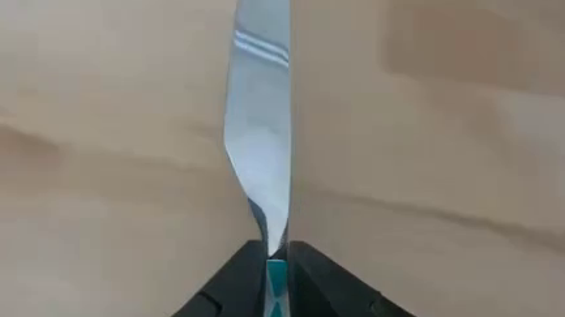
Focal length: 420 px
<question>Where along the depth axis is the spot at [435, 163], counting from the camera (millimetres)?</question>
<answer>142</answer>
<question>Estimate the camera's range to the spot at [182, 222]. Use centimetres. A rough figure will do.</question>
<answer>13</answer>
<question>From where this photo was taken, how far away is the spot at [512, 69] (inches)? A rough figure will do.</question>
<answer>6</answer>
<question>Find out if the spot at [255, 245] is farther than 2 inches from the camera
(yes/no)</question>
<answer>yes</answer>
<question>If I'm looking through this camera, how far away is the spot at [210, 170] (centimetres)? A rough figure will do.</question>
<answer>14</answer>
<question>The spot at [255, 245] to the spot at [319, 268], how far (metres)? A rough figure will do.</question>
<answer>0.02</answer>
